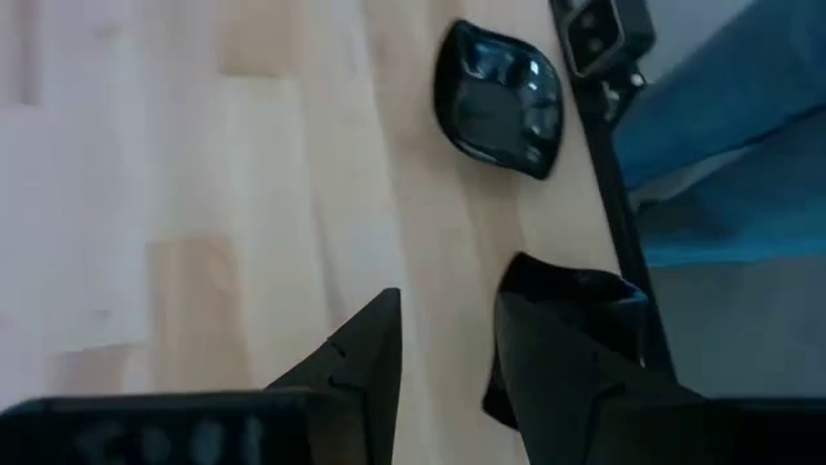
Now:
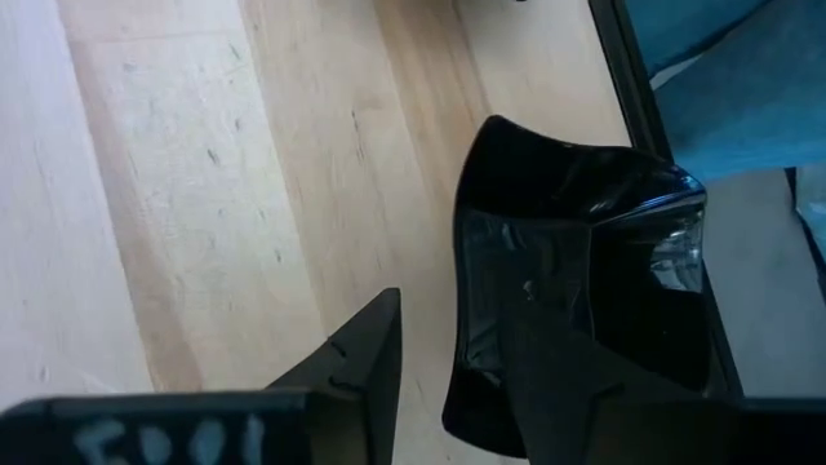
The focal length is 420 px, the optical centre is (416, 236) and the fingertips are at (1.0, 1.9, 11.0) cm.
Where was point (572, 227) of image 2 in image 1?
[571, 307]
